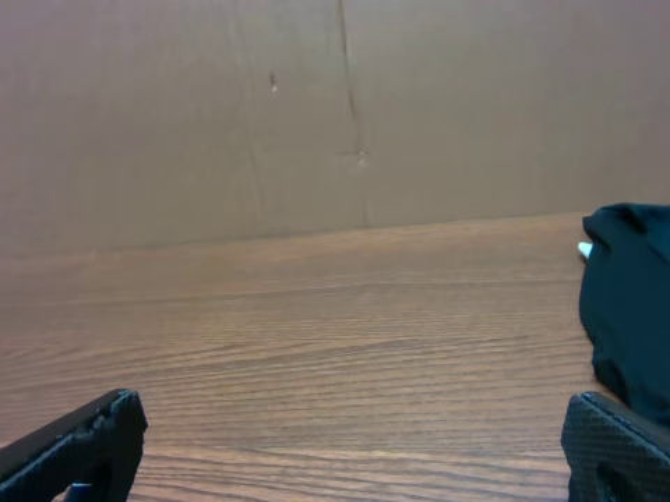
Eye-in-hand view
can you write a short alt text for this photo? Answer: a robot gripper's view of a wood-grain table with a dark piece of fabric at the right edge.
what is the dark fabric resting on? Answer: the dark fabric is on the wood-grain table.
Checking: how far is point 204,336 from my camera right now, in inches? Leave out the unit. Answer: 18.4
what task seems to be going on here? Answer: maybe handling or folding cloth
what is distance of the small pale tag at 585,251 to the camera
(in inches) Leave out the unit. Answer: 18.1
